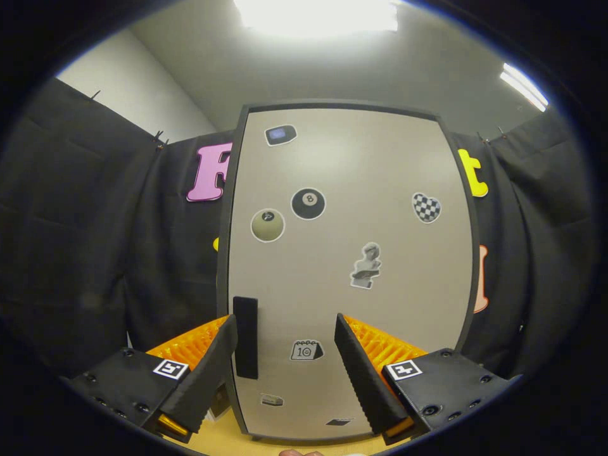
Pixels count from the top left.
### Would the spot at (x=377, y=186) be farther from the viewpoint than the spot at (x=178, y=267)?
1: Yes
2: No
2

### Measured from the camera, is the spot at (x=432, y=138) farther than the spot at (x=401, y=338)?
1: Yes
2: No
1

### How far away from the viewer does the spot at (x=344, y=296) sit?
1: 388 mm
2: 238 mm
2

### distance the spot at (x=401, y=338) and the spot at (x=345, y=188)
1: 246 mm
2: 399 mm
1

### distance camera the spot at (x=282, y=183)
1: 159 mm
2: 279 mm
2

